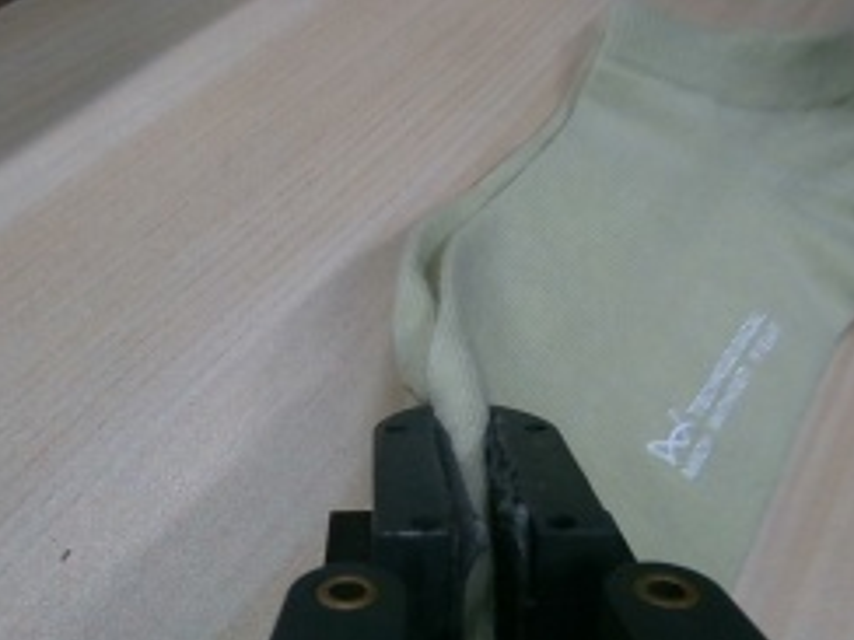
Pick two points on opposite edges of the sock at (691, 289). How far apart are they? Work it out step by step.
True span ≈ 8.5 cm
Endpoints: (504, 165), (822, 376)
Span in the image = √((822 - 504)² + (376 - 165)²) = 382 px
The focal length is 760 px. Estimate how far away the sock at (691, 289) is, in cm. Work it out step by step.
Distance = focal length · true span / span in the image = 760 · 8.5 / 382 = 16.9 cm
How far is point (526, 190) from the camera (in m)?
0.17
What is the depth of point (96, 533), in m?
0.12
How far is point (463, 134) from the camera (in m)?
0.18
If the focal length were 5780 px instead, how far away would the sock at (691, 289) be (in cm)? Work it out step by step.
Distance = focal length · true span / span in the image = 5780 · 8.5 / 382 = 128.6 cm
